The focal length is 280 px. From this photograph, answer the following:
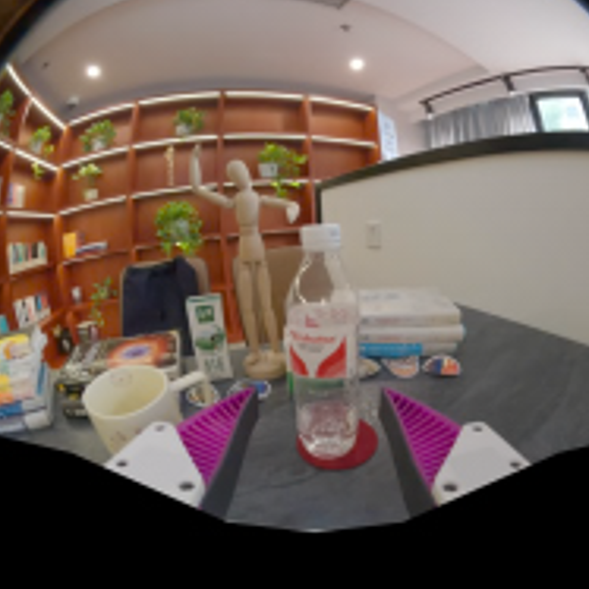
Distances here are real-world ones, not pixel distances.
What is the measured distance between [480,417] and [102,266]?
268.1 centimetres

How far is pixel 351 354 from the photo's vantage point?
8.28 inches

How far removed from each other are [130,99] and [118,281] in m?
1.667

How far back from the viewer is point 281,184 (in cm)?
221.8

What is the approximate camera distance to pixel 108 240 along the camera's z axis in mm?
2007

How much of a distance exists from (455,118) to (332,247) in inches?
127.30

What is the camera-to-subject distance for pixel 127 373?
0.732ft

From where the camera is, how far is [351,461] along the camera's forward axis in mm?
233

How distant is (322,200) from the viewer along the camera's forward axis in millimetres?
1305

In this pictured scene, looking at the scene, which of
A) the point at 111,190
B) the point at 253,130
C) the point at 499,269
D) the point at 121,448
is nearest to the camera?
the point at 121,448

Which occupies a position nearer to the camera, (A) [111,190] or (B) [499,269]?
(B) [499,269]

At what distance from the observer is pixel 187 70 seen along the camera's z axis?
1527 mm

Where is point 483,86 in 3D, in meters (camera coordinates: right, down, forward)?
(1.693, -1.907, 1.471)

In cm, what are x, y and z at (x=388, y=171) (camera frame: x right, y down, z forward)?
(31.0, -41.0, 81.6)

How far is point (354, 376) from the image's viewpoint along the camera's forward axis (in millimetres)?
221

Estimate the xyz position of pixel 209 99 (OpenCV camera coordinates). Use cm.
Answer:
(-79.9, -170.8, 189.8)

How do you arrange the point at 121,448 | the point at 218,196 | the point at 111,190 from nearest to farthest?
the point at 121,448, the point at 218,196, the point at 111,190

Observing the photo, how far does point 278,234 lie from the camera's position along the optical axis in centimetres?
252.2

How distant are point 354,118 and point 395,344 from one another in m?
2.828

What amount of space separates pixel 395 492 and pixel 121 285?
1.067 m

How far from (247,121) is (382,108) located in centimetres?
143.0

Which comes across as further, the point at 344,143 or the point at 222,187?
the point at 344,143

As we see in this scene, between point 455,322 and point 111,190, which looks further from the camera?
point 111,190
